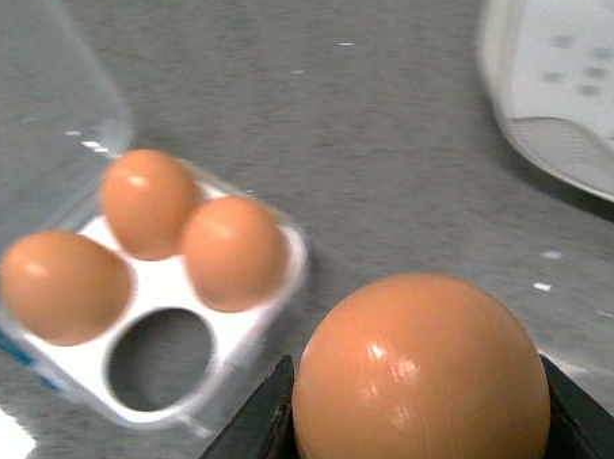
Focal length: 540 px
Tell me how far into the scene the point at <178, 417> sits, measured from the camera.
approx. 18.2 cm
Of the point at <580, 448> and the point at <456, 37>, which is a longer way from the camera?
the point at <456, 37>
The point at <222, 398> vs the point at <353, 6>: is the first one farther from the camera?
no
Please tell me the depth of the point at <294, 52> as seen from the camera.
approx. 34.7 cm
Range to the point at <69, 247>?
approx. 20.4 cm
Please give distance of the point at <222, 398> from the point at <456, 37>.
approx. 25.8 cm
